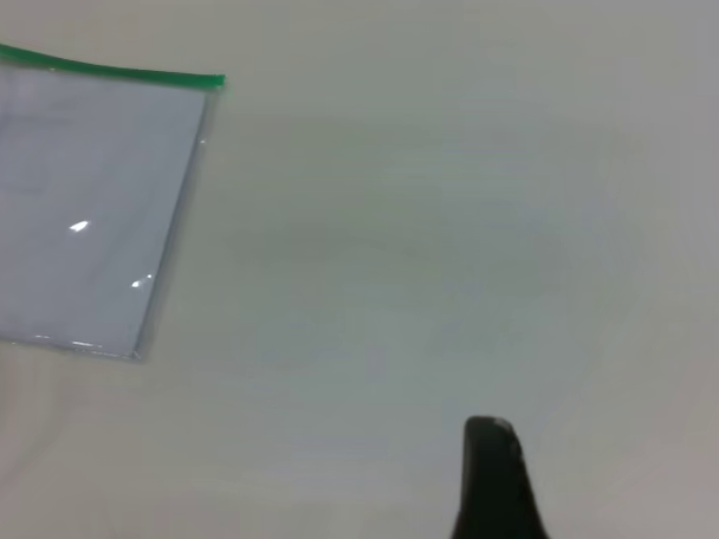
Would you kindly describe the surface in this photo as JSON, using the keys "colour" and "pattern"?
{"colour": "pale grey", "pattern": "plain"}

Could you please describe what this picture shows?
A clear plastic pouch with a green strip along its top edge lies at the left of a plain pale surface, and a dark finger-like shape, probably part of the gripper, pokes in from the bottom.

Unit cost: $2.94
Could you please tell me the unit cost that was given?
$2.94

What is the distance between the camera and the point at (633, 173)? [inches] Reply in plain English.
The camera is 21.5 inches from the point at (633, 173).

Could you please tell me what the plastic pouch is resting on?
The plastic pouch is on a plain, pale surface.

